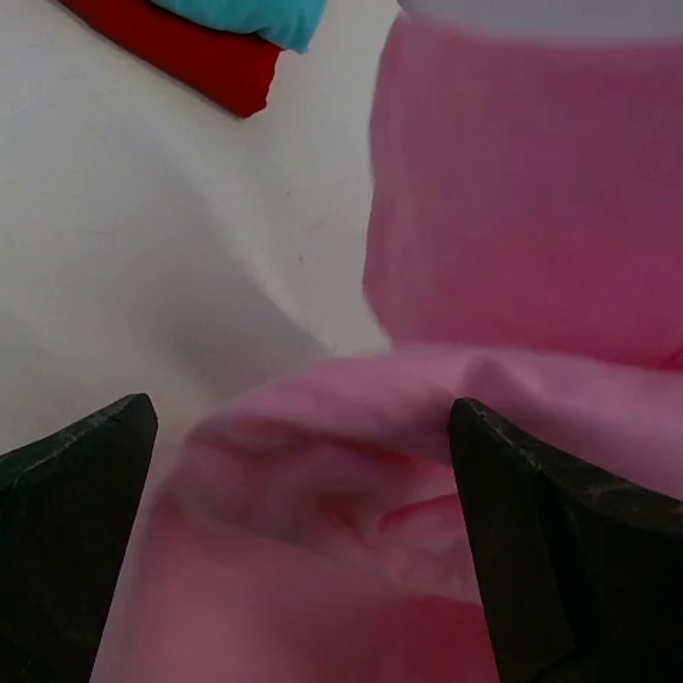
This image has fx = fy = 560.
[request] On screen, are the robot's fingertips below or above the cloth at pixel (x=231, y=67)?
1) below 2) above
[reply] 1
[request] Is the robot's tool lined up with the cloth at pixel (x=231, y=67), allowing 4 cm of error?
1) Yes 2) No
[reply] 2
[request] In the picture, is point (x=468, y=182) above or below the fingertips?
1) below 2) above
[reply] 2
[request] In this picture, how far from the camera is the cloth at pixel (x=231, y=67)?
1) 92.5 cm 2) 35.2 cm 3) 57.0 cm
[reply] 2
